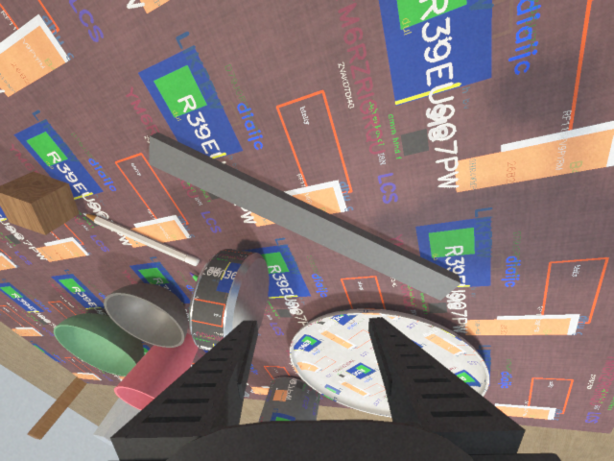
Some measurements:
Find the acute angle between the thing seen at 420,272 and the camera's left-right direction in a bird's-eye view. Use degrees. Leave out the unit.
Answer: 22
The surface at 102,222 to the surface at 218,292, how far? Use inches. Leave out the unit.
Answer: 6.5
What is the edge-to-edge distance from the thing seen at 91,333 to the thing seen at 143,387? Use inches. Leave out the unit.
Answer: 0.7
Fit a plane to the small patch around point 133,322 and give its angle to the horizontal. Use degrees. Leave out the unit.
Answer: 68
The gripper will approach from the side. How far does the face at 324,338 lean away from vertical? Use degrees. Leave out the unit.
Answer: 90
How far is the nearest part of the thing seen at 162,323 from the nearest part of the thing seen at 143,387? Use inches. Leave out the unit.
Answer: 0.5
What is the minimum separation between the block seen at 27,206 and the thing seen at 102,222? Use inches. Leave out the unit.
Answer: 0.4
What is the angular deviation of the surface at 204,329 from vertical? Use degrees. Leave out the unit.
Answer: 71
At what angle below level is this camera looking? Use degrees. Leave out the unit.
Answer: 51
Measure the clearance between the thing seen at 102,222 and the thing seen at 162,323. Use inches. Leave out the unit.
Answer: 2.0
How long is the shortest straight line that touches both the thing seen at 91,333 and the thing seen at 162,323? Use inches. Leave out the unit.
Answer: 1.5
